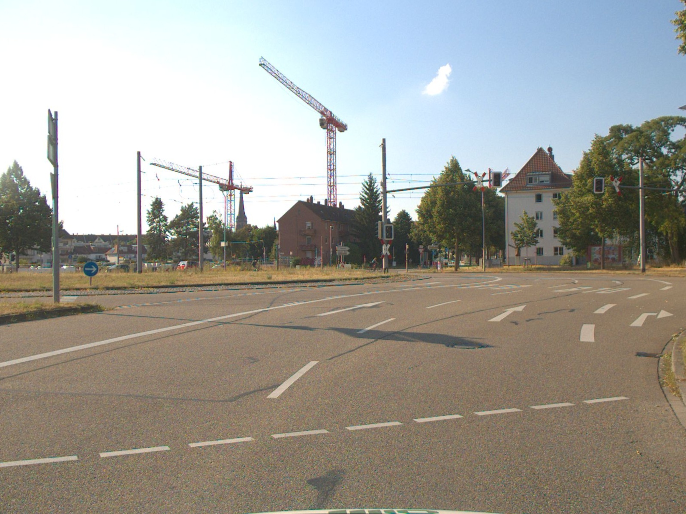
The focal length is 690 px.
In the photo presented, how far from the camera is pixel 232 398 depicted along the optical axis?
24.5 ft

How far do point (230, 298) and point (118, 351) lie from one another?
1207cm

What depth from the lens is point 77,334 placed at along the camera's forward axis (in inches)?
528

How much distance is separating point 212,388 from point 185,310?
11.3 m

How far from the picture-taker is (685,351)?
9944 mm

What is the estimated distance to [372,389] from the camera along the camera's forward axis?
7.97 meters

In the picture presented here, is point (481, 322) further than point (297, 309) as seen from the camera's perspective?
No

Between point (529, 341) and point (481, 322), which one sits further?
point (481, 322)

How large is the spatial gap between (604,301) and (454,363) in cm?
1318

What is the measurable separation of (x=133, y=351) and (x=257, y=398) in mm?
4464

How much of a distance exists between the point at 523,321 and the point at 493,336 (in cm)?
305

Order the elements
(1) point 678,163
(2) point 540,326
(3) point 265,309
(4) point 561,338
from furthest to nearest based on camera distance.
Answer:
(1) point 678,163 > (3) point 265,309 > (2) point 540,326 > (4) point 561,338

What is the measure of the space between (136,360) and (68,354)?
1.40m

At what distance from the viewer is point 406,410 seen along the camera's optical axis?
22.7 ft

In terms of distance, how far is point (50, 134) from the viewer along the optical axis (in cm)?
1744

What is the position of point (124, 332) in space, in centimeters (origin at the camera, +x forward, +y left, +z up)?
(1377, 432, -143)

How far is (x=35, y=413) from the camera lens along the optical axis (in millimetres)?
6716

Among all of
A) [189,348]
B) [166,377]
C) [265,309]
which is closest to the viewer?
[166,377]

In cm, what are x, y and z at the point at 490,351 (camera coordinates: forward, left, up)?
(1103, -235, -143)

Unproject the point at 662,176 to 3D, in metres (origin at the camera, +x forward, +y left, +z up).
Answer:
(60.39, -27.94, 6.71)

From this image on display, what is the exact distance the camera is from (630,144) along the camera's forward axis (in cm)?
6948

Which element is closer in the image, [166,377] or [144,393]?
[144,393]

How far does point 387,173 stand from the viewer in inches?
1818
